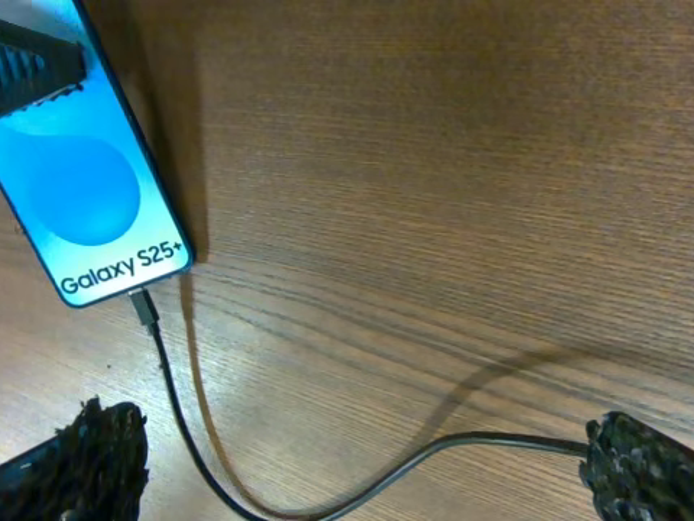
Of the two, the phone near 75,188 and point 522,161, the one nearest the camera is point 522,161.
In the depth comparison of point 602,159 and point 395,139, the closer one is point 602,159.
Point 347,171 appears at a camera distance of 0.209m.
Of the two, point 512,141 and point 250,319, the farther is point 250,319.
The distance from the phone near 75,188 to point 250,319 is 0.111m.
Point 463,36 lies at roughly 0.177m from the camera.
